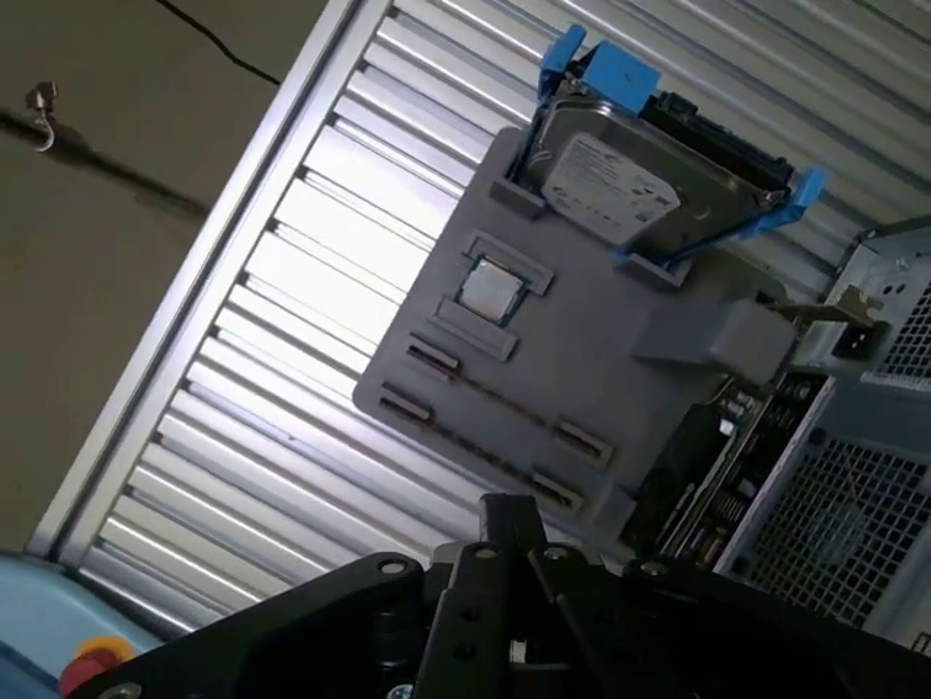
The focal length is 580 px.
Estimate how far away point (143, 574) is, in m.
0.378
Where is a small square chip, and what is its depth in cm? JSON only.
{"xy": [488, 291], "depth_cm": 35.9}
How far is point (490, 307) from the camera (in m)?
0.361
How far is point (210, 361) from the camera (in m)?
0.374
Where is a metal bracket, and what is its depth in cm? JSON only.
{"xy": [822, 312], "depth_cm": 27.2}
